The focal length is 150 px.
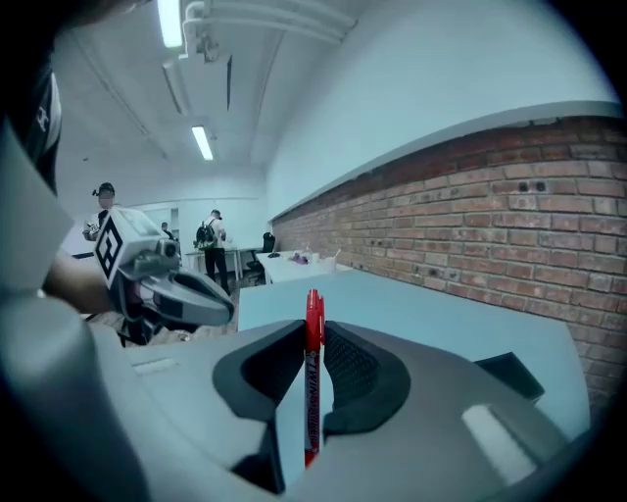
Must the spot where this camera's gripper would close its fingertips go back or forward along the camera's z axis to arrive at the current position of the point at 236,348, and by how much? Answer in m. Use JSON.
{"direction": "back", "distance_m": 0.048}

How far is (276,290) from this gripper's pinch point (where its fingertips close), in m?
0.648

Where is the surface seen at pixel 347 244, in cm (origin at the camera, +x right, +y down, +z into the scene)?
(23.8, -3.8, 112.4)

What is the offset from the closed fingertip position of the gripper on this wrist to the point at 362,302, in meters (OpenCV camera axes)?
(0.189, 0.153, 0.440)

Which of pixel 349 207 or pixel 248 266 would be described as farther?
pixel 248 266

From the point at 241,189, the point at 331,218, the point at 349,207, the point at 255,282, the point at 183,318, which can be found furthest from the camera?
the point at 241,189

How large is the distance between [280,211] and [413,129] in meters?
2.194

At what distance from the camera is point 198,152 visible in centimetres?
256.1

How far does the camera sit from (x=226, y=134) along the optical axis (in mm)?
2152

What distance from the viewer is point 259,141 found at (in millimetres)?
2535

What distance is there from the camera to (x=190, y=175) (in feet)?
9.287

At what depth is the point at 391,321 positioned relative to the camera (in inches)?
15.81

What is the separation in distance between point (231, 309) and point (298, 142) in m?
1.902

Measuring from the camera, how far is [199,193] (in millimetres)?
3025

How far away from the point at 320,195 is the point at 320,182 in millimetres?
275

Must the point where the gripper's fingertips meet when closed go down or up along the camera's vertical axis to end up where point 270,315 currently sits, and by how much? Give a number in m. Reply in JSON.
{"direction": "down", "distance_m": 0.176}

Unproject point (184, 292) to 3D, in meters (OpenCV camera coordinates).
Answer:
(-0.136, 0.045, 0.121)

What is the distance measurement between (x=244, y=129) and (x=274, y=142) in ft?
2.163

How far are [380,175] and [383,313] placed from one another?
743 millimetres

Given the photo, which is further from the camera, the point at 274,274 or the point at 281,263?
the point at 281,263

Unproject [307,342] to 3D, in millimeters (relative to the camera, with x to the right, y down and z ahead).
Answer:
(-7, 68, 98)

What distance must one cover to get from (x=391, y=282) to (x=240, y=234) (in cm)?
374.3

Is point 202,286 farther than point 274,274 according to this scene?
No

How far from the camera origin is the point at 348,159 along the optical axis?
827 mm

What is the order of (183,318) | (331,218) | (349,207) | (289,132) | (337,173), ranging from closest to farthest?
(183,318), (337,173), (349,207), (331,218), (289,132)

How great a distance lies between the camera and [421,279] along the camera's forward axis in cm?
61.6

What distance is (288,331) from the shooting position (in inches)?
3.44
